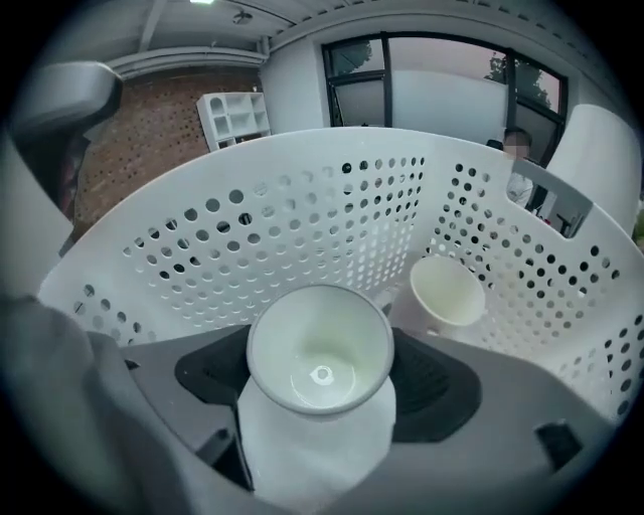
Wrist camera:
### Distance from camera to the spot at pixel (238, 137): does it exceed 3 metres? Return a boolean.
false

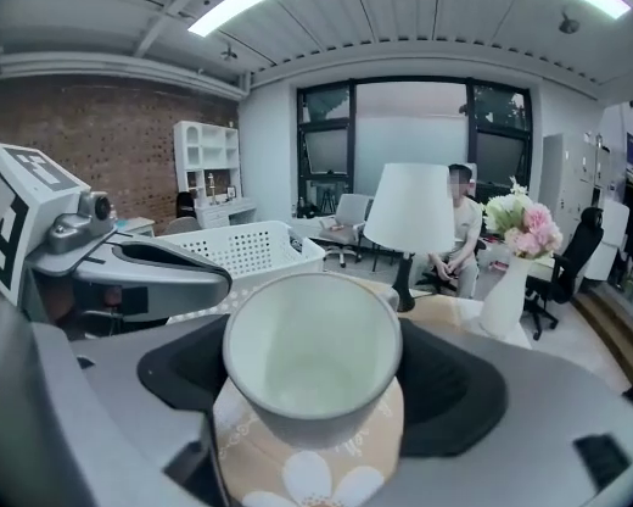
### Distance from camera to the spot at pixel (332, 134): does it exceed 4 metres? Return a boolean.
false

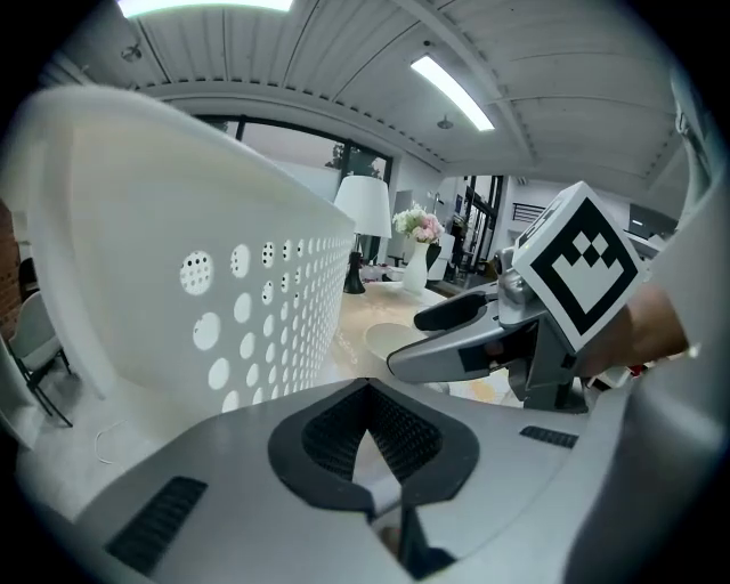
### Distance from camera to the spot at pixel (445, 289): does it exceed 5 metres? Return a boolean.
false

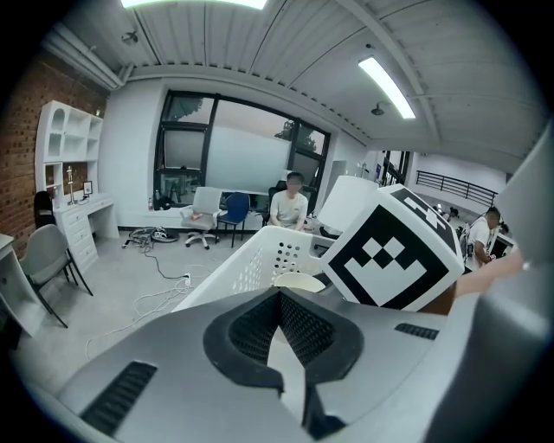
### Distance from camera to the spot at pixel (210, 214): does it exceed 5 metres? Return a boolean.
false

